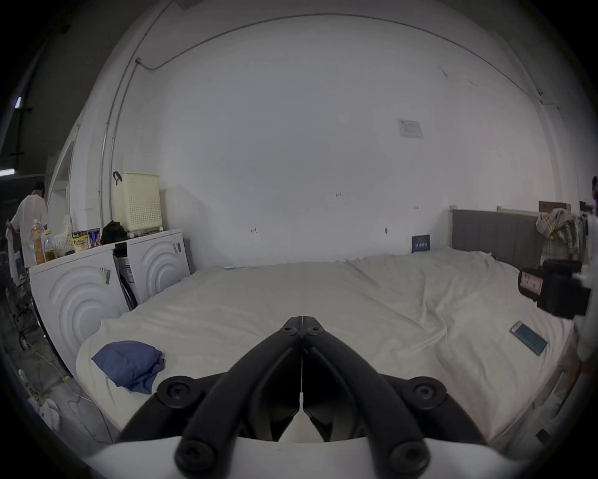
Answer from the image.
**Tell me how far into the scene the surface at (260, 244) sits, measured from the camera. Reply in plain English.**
Roughly 1.31 metres from the viewpoint.

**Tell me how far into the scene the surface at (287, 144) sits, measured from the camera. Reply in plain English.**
Roughly 1.18 metres from the viewpoint.

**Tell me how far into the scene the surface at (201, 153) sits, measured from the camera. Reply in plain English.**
Roughly 1.25 metres from the viewpoint.

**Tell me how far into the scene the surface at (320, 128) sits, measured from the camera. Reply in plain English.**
Roughly 1.13 metres from the viewpoint.

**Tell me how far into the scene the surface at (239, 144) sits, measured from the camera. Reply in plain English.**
Roughly 1.21 metres from the viewpoint.

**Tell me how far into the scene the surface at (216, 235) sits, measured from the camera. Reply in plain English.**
Roughly 1.34 metres from the viewpoint.

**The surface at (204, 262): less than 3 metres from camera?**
yes

